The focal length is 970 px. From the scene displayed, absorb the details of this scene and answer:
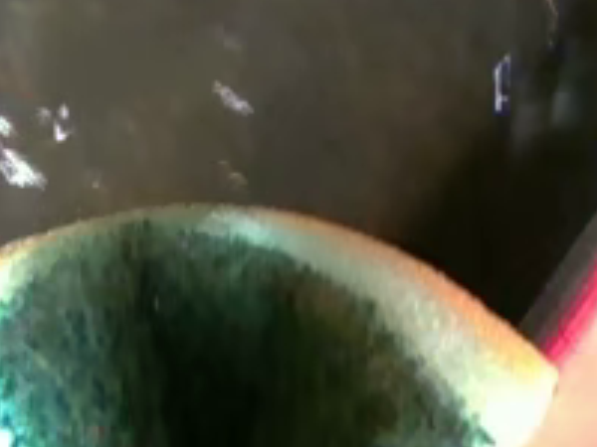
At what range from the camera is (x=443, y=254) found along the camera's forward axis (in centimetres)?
18.7

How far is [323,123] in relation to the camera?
0.18 m

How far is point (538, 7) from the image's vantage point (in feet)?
0.59

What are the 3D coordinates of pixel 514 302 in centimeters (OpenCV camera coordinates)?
(3.5, 1.3, 16.4)

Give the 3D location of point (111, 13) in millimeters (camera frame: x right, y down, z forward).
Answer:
(-32, -36, 164)

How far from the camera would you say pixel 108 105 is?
16.9cm

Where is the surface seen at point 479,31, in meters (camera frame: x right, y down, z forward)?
(0.032, -0.035, 0.179)

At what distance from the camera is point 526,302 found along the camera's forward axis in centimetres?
16.2

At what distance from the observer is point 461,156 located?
0.19 m

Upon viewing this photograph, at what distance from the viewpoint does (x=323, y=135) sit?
179mm

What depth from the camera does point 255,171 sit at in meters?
0.18

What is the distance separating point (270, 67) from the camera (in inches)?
6.80
